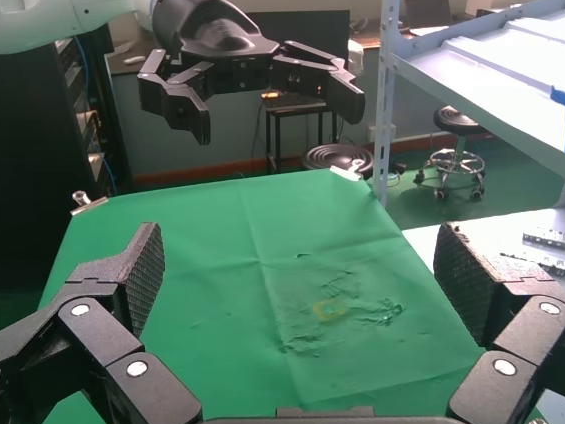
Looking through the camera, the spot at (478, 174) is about 255 cm away.
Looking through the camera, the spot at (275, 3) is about 255 cm away.
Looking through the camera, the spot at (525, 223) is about 97 cm away.
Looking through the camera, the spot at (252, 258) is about 72 cm away.
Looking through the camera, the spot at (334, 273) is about 69 cm away.
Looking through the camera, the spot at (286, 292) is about 66 cm away.
